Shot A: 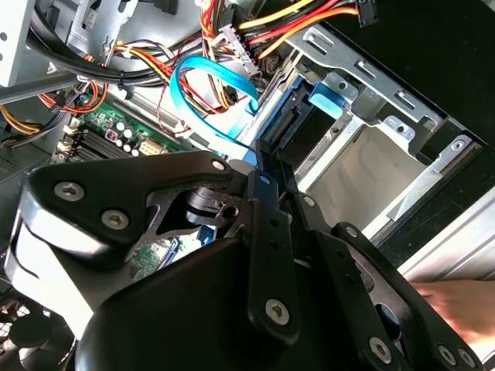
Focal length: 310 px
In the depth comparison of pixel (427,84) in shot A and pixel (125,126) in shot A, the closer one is pixel (427,84) in shot A.
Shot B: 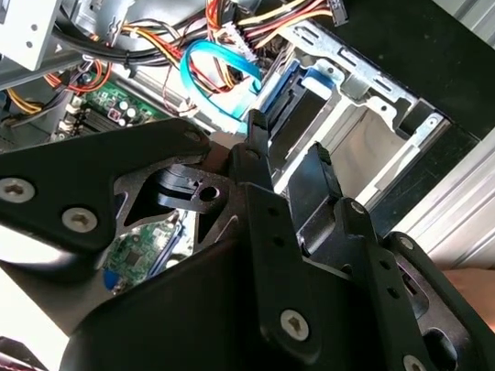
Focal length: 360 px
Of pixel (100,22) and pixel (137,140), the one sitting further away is pixel (100,22).
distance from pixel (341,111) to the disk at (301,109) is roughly 0.9 in
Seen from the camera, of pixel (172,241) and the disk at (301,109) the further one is pixel (172,241).
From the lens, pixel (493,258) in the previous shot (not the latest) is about 14.1 in away.
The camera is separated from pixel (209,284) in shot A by 2.9 in.
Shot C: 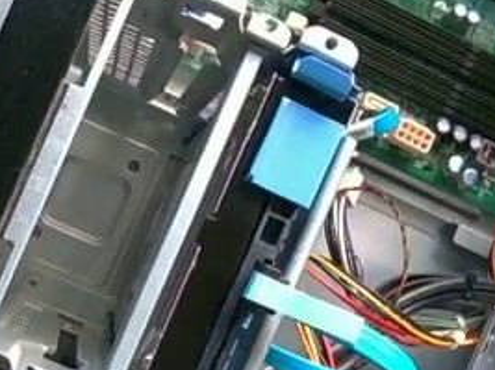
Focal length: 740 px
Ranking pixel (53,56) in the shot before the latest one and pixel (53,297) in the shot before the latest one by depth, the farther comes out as pixel (53,56) in the shot before the latest one.
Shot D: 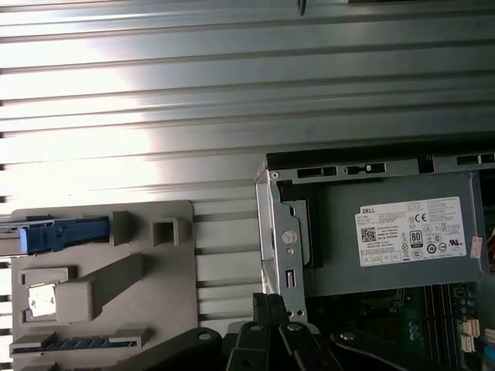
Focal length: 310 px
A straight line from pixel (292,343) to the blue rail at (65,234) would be 8.9 in long.
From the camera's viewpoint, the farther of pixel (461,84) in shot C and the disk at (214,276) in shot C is pixel (461,84) in shot C.
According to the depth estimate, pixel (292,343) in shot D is 4.0 in from the camera.
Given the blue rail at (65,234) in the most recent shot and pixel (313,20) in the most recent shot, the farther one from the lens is pixel (313,20) in the most recent shot.
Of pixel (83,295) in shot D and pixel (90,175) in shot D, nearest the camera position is pixel (83,295) in shot D.
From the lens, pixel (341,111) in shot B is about 7.8 in away.
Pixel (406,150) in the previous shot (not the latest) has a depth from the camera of 14.7 in.
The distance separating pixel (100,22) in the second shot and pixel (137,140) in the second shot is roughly 9.2 in.
